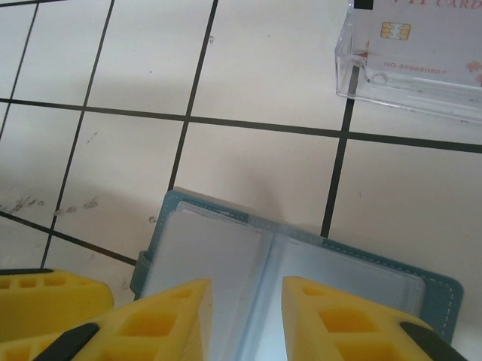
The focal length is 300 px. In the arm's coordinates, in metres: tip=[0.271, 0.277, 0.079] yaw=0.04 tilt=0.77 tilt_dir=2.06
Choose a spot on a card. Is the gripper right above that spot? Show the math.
Card: at (427, 39)
Spot straight below the gripper: (291, 277)
Error right in the image: about 0.067 m
Error up in the image: about 0.096 m
Image right, in the arm's axes = (cos(yaw), sin(yaw)) = (cos(0.04), sin(0.04)) = (0.999, 0.040)
Image up, in the arm's axes = (-sin(yaw), cos(yaw)) = (-0.040, 0.999)
Move = error right * image right + error up * image up = 0.067 * (0.999, 0.040) + 0.096 * (-0.040, 0.999) = (0.063, 0.099) m
Goal = tip + move = (0.271, 0.277) + (0.063, 0.099) = (0.334, 0.376) m
Length of the move = sqrt(0.063^2 + 0.099^2) = 0.117 m
Lined up (within 0.02 m)? 0.117 >= 0.02, so no
